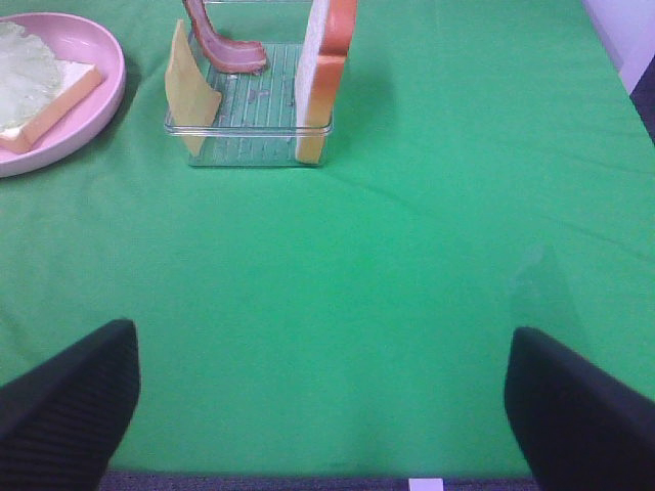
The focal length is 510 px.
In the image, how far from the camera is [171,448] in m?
0.309

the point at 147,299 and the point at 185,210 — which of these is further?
the point at 185,210

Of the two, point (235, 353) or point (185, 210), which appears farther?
point (185, 210)

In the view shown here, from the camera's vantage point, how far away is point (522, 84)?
49.1cm

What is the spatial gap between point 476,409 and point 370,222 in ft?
0.503

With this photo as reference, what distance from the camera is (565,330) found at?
1.143 ft

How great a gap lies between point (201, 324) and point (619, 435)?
0.995 feet

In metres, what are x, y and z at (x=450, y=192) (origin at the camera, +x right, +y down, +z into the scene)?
(0.100, -0.028, 0.416)

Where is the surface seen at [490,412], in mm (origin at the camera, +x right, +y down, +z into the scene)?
(101, 115, 318)

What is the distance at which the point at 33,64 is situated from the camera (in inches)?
18.65

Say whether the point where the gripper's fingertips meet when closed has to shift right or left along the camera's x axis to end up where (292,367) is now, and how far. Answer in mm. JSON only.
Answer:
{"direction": "left", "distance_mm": 23}

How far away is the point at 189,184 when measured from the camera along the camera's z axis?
422mm

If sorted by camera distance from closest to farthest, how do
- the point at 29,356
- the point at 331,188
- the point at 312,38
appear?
the point at 29,356 < the point at 312,38 < the point at 331,188

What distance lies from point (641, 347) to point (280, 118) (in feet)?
1.083

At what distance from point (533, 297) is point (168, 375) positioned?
0.254m

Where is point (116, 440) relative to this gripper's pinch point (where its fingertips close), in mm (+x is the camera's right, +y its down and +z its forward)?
(-44, 13, -12)

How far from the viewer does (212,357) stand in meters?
0.339

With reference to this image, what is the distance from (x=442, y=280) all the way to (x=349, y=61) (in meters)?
0.257

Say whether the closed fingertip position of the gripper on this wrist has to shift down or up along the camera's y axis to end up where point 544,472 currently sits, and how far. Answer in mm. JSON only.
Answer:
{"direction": "down", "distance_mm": 18}

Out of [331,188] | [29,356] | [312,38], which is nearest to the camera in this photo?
[29,356]

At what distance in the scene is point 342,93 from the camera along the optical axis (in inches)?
19.14

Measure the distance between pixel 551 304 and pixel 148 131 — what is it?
35.7 cm

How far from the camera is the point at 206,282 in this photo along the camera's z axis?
14.57 inches

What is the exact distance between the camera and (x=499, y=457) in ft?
0.999

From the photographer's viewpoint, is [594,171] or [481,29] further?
[481,29]

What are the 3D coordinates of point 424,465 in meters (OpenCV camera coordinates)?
(0.057, 0.140, 0.302)

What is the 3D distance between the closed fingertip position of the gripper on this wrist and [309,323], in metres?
0.234
